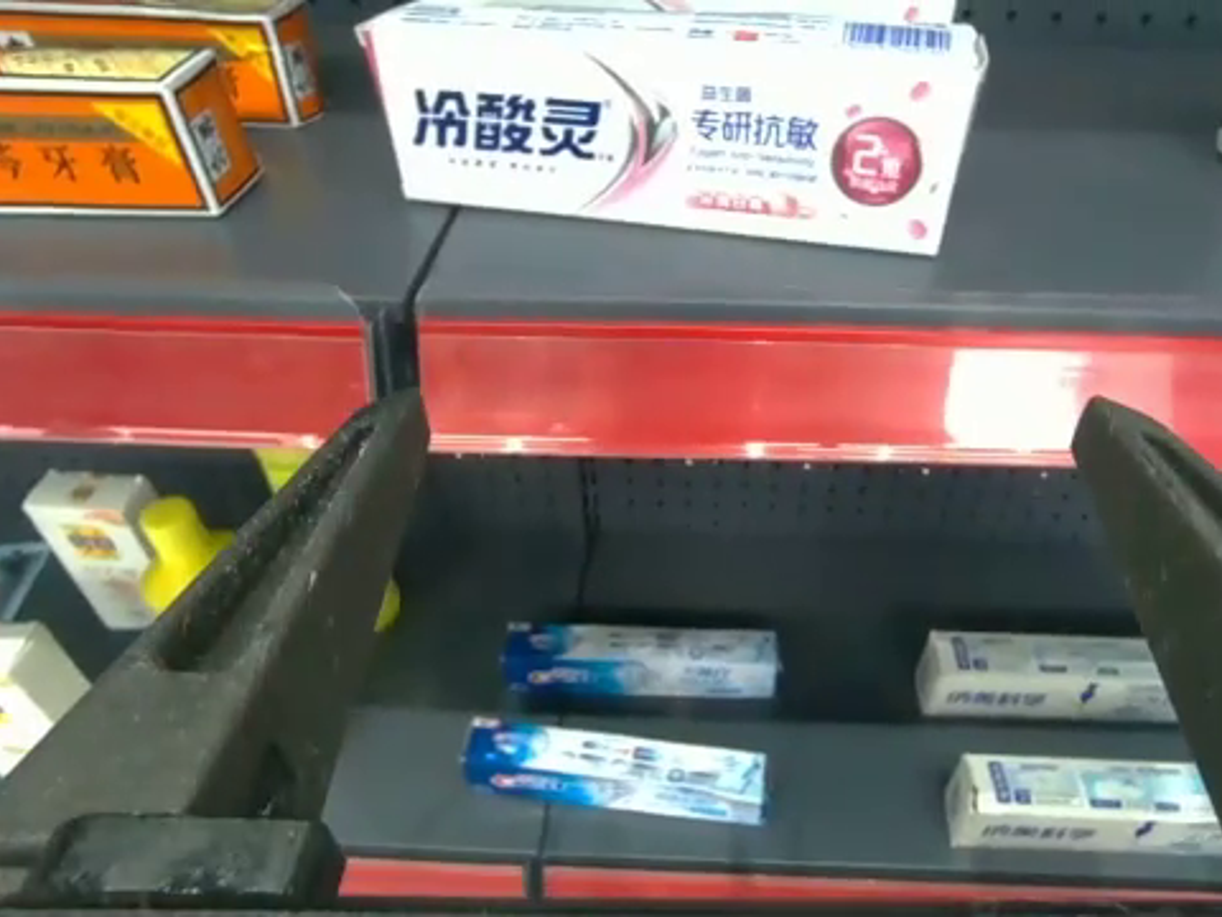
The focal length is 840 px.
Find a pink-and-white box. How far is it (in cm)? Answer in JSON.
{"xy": [683, 126], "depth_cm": 26.2}
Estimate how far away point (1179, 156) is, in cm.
34.2
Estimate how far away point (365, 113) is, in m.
0.36
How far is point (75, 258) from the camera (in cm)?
25.5
